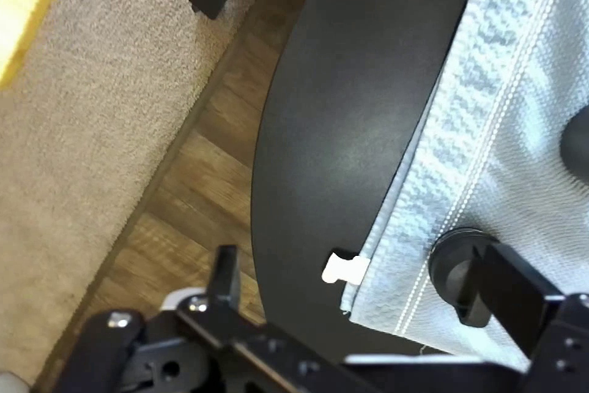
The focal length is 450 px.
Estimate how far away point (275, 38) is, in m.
1.052
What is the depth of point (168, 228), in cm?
133.8
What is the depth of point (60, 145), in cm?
131.1
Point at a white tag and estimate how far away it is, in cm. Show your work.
Position in the image: (345, 269)
Opposite edges: (324, 267), (366, 271)
Apparent span = √((366 − 324)² + (271 − 267)²) = 42 px
Physical span ≈ 4.5 cm
Distance = focal length × physical span / apparent span = 450 × 4.5 / 42 = 48.2 cm
